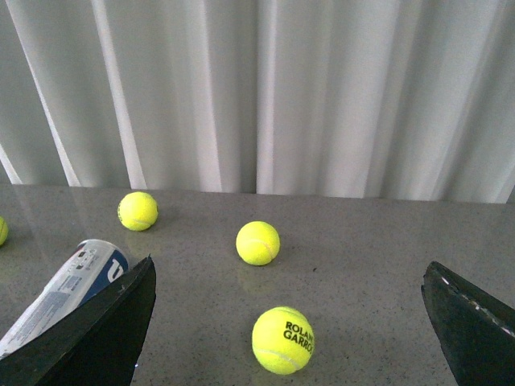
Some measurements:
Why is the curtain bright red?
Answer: It isn't red; it's pale grey.
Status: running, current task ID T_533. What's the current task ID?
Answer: The current task ID is T_533.
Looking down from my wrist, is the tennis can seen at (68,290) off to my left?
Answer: Yes
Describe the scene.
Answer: Several yellow tennis balls are spread over a dark grey surface, with a pale cylinder with blue markings lying at the left. A light grey curtain hangs behind, and dark gripper jaws show at the lower left and right edges.
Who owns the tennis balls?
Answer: I can't tell who owns them from a photo.
